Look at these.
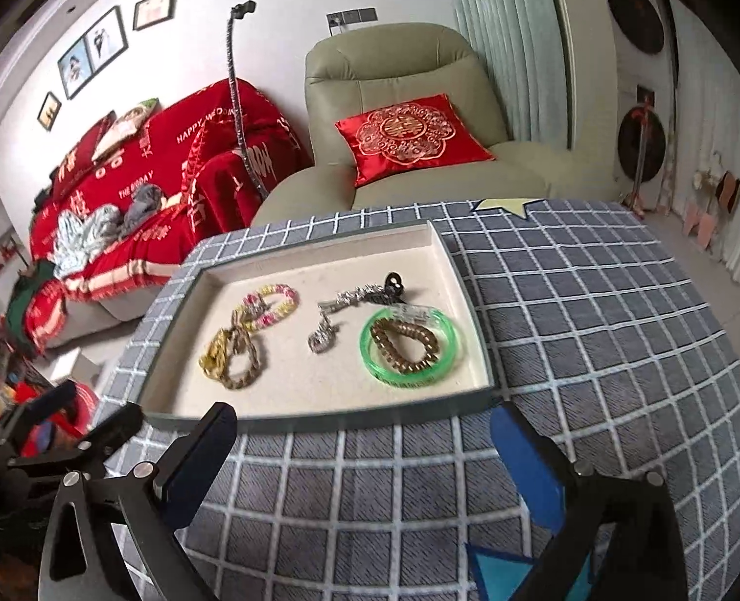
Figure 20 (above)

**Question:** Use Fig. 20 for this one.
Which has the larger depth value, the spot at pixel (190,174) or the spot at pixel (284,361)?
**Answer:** The spot at pixel (190,174)

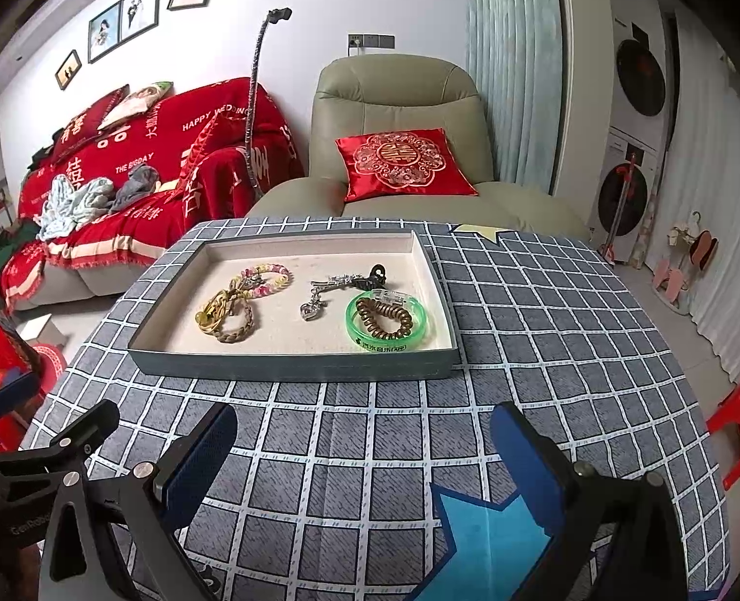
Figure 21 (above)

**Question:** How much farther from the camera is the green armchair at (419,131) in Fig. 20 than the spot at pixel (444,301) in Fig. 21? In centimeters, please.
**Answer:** 54.3 centimetres

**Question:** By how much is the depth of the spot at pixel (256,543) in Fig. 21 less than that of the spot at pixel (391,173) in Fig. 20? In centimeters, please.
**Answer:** 66.1 centimetres

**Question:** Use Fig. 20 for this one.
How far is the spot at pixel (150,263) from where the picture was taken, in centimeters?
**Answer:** 90.8 centimetres

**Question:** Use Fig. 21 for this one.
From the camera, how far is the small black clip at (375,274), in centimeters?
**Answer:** 32.0 centimetres

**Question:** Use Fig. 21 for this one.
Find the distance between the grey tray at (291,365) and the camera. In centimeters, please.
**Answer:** 21.6 centimetres

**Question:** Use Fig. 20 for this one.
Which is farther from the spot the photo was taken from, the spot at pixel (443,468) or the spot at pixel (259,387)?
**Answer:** The spot at pixel (259,387)

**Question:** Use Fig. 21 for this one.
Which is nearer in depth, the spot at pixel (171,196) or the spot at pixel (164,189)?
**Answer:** The spot at pixel (171,196)

